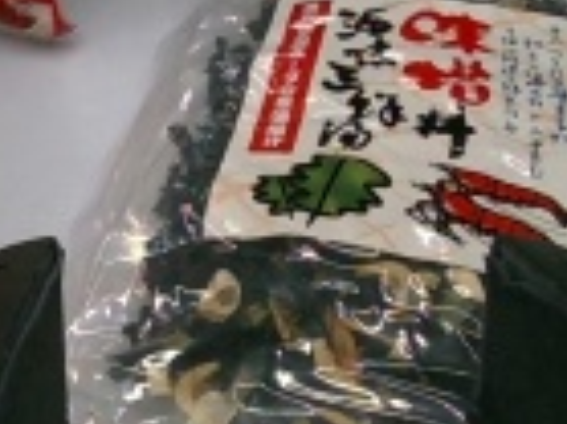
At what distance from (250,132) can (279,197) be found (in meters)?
0.032

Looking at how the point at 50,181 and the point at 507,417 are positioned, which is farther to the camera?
the point at 50,181

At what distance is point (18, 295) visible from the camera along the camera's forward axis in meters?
0.082

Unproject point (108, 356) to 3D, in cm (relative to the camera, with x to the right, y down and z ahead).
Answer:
(-4.5, 3.7, 22.0)

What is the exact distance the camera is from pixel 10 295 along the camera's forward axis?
0.270 ft

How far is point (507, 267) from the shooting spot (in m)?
0.096

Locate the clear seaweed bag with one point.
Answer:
[426,205]

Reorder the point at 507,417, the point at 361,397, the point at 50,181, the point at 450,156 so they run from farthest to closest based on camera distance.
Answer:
the point at 50,181
the point at 450,156
the point at 361,397
the point at 507,417

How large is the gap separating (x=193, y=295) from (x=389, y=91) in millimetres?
93

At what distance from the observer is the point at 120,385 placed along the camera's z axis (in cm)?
21.5

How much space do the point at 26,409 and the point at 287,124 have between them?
0.195 meters

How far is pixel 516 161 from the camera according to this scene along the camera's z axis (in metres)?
0.253

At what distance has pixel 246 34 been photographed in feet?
0.990

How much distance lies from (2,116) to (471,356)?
18.2 cm

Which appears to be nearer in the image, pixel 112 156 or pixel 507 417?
pixel 507 417

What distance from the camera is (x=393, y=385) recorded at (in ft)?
0.691

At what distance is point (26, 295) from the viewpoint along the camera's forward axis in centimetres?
8.2

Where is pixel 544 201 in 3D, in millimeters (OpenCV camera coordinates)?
(68, -2, 243)
